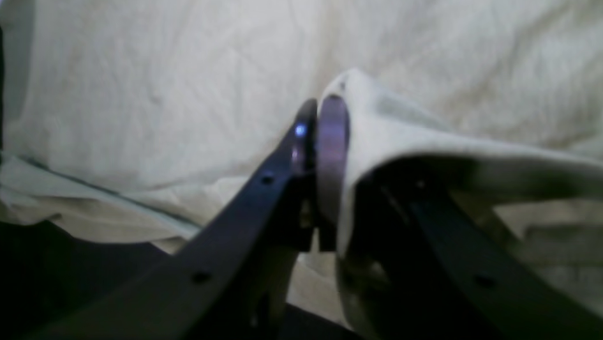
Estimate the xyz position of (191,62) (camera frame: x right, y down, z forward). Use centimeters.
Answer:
(-8.9, -8.8, 29.3)

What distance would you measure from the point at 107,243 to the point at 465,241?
332 mm

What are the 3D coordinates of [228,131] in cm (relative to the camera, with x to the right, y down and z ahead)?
(-5.3, -2.8, 26.6)

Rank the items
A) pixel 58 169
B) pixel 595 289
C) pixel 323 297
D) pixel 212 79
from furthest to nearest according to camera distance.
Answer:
pixel 58 169, pixel 212 79, pixel 323 297, pixel 595 289

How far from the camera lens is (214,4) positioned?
27.8 cm

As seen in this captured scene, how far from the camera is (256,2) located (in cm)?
25.2

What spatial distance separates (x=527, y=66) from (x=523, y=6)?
3.0 cm

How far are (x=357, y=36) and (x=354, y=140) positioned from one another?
137 millimetres

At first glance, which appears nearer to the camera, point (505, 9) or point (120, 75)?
point (505, 9)

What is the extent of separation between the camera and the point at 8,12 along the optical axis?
53.1 centimetres

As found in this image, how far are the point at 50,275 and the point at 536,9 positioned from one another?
1.561ft

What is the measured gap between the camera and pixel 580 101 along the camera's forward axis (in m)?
0.140

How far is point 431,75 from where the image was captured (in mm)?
178

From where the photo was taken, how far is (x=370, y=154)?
0.087 m

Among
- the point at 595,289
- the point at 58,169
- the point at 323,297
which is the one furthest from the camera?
the point at 58,169

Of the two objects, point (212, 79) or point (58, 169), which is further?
point (58, 169)

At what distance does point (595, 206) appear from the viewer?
12.4 centimetres

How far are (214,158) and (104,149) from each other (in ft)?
0.511

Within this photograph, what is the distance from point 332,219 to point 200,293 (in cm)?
4.4

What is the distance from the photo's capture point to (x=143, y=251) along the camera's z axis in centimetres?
29.6

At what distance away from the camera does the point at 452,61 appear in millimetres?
172

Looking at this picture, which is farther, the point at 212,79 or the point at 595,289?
the point at 212,79

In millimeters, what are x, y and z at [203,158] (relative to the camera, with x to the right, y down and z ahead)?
(-74, -9, 280)
